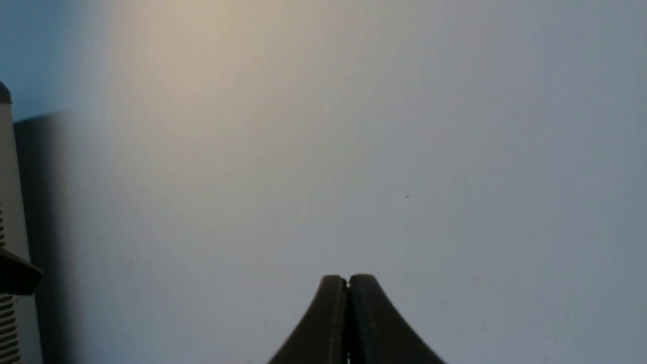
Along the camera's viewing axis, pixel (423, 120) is thirty-one centimetres out.
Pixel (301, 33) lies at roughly thirty-four centimetres from the camera.
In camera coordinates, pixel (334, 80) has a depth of thirty-three centimetres.
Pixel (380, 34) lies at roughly thirty-two centimetres from the camera.
